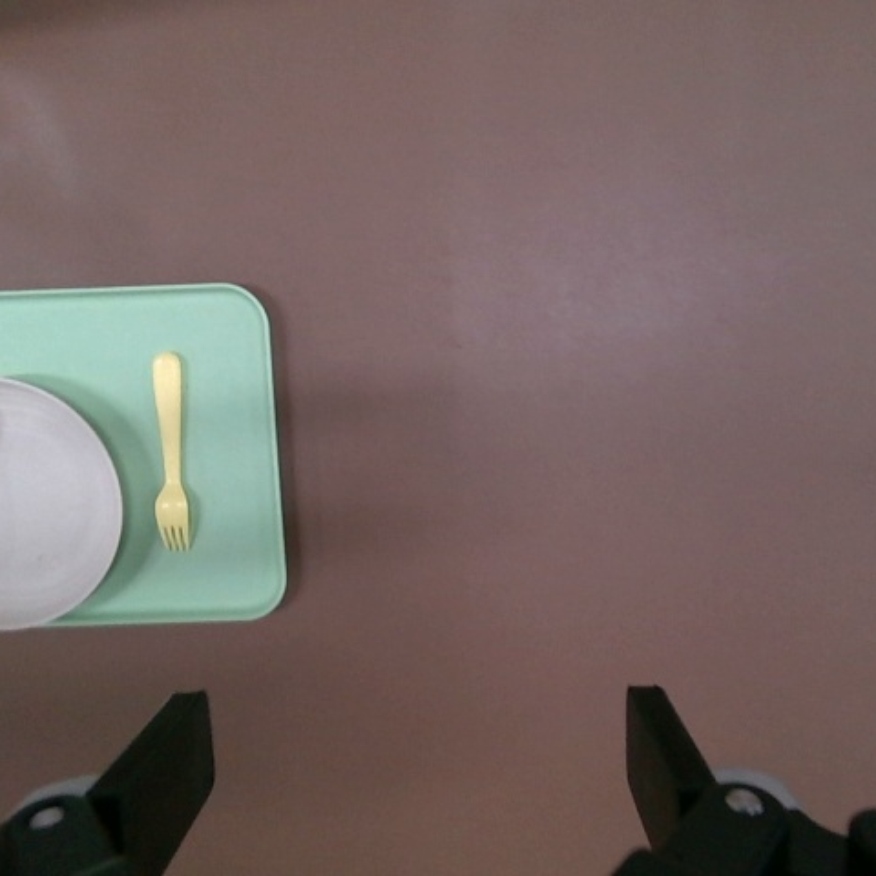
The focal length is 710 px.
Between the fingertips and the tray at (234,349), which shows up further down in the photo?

the fingertips

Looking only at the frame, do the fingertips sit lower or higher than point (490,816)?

higher

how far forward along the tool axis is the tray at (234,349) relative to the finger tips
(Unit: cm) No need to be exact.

39 centimetres

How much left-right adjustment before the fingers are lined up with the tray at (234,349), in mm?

left 164 millimetres

